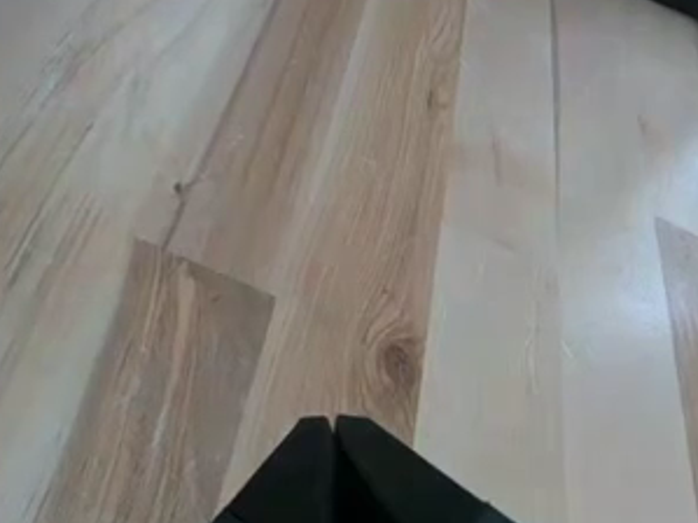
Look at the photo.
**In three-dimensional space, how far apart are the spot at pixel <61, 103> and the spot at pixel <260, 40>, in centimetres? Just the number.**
8.5

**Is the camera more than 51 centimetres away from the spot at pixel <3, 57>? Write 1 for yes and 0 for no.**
0

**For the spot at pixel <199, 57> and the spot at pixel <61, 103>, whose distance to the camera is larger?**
spot at pixel <199, 57>

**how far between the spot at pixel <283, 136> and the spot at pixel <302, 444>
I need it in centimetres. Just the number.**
16.7

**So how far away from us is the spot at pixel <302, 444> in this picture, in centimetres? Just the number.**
9.1

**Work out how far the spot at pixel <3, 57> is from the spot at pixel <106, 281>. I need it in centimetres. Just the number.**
8.3

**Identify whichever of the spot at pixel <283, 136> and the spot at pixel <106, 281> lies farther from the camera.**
spot at pixel <283, 136>

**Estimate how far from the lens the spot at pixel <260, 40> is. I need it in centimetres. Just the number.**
27.3

